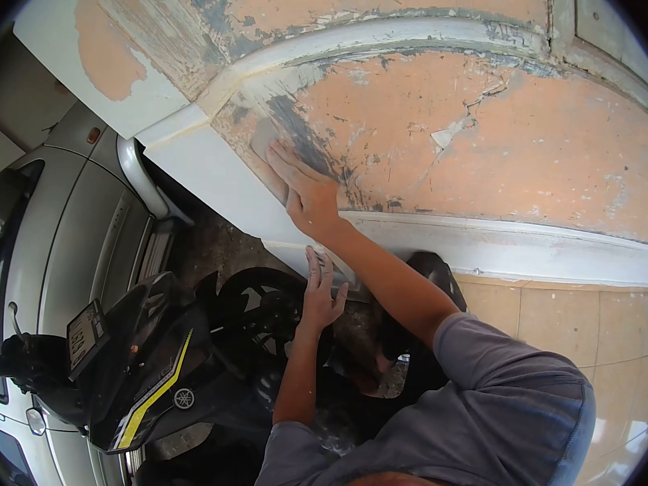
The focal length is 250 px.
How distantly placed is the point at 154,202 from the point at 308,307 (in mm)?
957

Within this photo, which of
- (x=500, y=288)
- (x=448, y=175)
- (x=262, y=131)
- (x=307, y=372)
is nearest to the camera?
(x=262, y=131)

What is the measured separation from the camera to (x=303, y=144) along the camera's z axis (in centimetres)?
32.4

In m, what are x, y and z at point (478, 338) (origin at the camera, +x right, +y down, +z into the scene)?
(0.186, 0.111, 0.241)

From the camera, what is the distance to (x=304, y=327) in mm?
485

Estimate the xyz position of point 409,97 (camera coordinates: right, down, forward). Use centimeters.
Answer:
(8.8, -14.9, 21.4)

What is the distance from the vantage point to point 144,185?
0.896 meters

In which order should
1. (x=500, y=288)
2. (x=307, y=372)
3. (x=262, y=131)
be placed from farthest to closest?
(x=500, y=288) → (x=307, y=372) → (x=262, y=131)

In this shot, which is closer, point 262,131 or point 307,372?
point 262,131

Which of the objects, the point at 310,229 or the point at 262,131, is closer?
the point at 262,131

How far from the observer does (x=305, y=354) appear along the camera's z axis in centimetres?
45.8

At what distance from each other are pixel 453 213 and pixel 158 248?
1229 millimetres

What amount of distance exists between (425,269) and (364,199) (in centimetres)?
22.5

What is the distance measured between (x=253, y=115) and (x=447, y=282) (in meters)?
0.484

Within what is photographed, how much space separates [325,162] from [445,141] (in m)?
0.174

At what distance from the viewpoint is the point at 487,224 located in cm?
38.8

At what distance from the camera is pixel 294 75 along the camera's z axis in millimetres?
219

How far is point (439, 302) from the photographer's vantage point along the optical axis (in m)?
0.330

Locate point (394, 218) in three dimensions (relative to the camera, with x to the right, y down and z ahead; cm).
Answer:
(13.3, -4.7, 45.6)

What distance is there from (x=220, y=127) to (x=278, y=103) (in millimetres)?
82

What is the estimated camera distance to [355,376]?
823 millimetres

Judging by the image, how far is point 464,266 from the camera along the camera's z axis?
0.576 m

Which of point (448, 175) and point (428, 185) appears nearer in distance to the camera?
point (448, 175)
